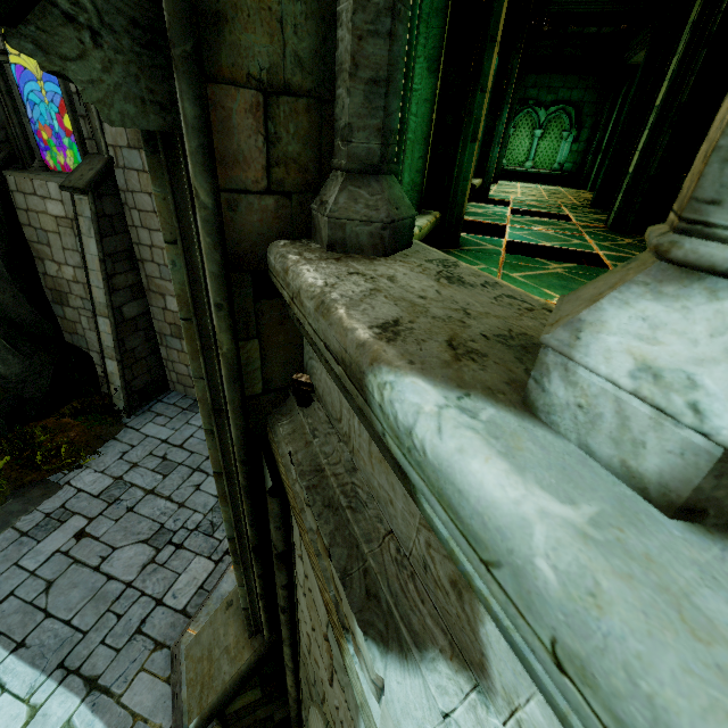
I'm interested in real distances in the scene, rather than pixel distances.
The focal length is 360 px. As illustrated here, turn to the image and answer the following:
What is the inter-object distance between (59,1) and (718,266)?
1.63 meters

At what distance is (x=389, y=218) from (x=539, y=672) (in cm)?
133

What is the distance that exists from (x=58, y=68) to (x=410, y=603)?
74.0 inches

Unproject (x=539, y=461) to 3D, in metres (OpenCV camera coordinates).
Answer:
(0.27, 0.15, 0.56)

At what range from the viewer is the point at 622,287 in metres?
0.55

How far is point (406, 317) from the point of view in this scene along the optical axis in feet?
3.22

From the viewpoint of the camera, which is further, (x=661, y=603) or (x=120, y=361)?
(x=120, y=361)

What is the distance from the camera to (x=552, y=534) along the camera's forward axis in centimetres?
46

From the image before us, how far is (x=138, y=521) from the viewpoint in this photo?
25.3 feet

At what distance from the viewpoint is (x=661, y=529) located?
1.55 ft

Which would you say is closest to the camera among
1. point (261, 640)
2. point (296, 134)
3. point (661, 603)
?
point (661, 603)

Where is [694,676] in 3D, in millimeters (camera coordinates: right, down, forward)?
(309, 292, 341)

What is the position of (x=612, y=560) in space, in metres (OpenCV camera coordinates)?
(0.29, 0.23, 0.43)

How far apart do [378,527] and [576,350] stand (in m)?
0.96

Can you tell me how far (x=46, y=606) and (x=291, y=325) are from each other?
8068 millimetres

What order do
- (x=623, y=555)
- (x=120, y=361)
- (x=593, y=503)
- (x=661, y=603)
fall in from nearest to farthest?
(x=661, y=603)
(x=623, y=555)
(x=593, y=503)
(x=120, y=361)

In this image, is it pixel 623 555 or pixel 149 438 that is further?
pixel 149 438

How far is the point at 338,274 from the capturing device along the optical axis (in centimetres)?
125

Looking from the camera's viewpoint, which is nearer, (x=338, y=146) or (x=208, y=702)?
(x=338, y=146)

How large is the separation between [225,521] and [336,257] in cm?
199

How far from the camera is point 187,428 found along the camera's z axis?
10.2 meters

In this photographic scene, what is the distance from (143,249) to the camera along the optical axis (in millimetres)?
9172

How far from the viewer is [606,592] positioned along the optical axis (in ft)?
1.32
